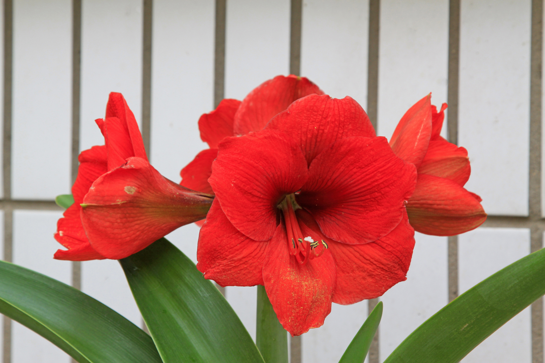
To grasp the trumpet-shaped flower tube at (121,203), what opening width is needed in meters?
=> 0.120 m
